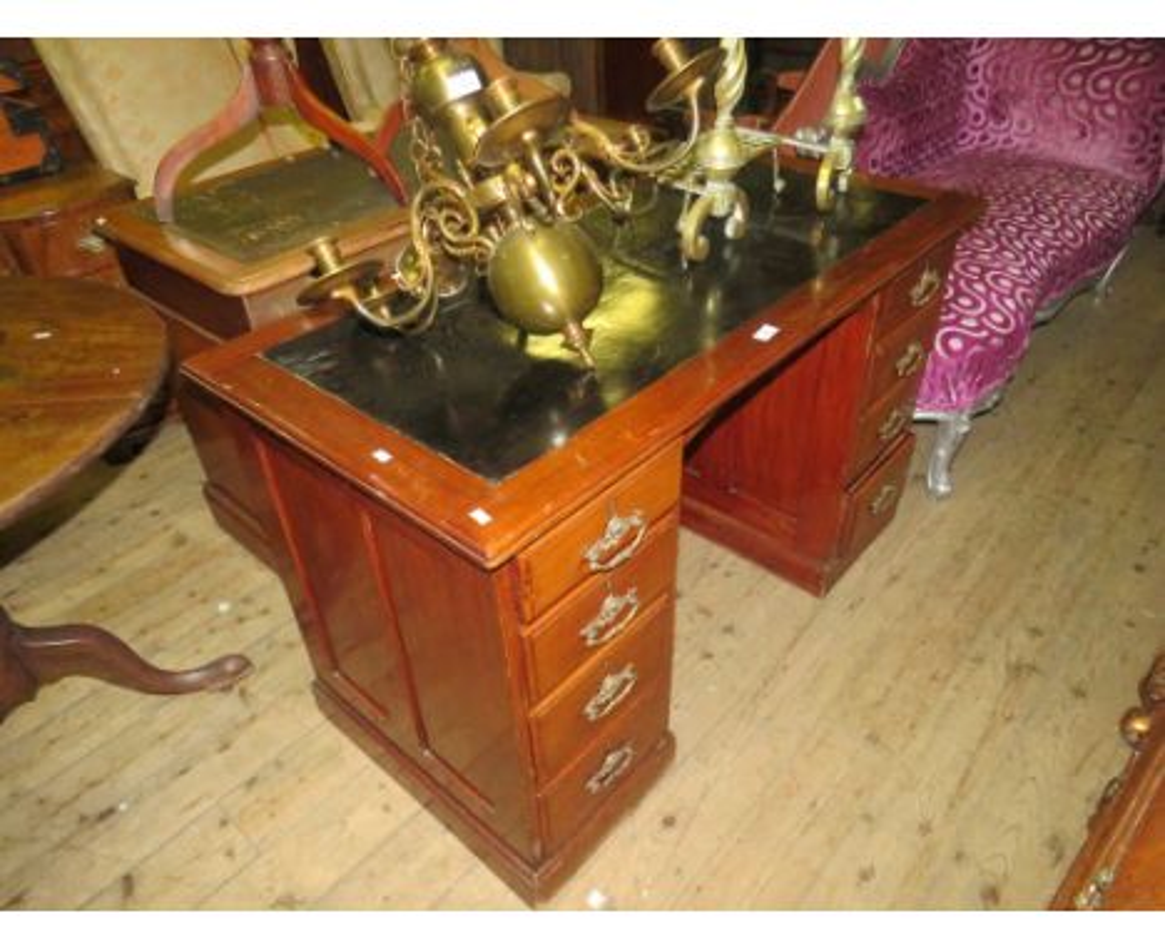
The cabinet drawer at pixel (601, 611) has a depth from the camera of 176.9 centimetres.
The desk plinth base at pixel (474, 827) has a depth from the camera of 211.2 centimetres.
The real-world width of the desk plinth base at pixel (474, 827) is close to 44.3 centimetres.
